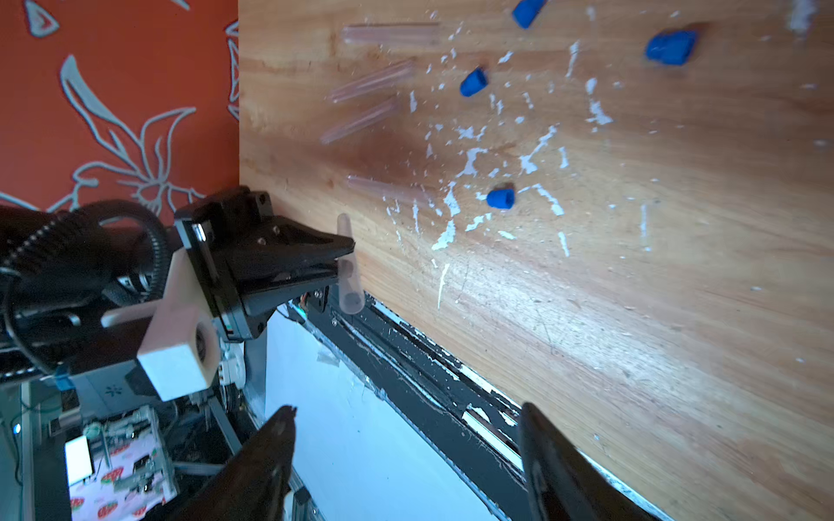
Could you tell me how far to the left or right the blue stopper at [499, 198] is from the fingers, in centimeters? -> right 7.7 centimeters
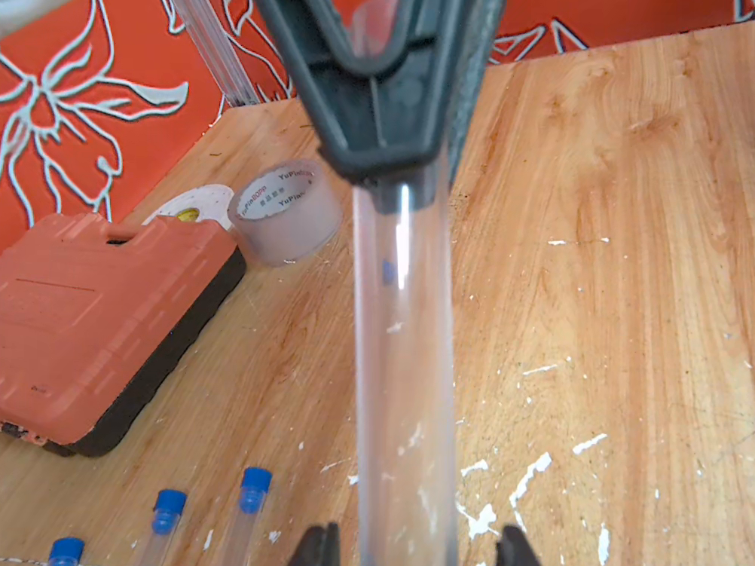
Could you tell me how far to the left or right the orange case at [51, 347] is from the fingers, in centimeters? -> left 27.3 centimeters
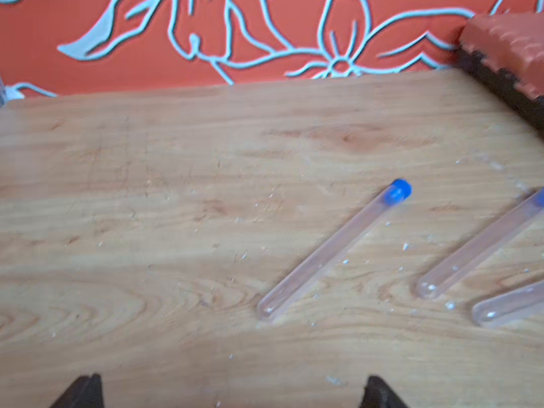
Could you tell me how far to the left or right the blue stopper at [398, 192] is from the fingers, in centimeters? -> right 12.9 centimeters
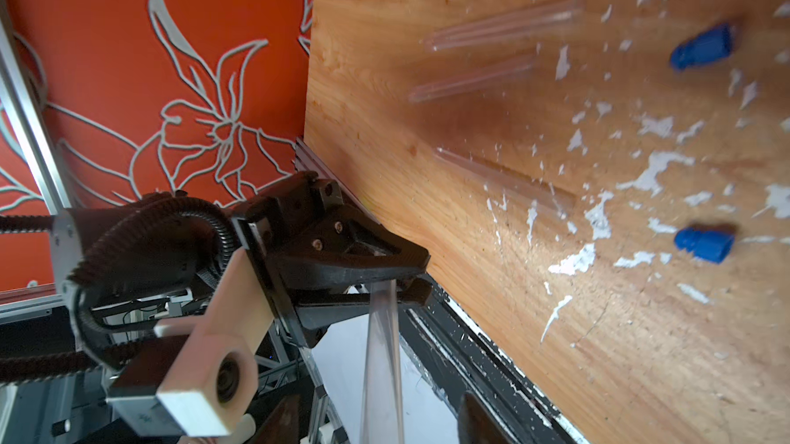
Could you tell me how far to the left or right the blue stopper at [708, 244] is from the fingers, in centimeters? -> right 18.0 centimeters
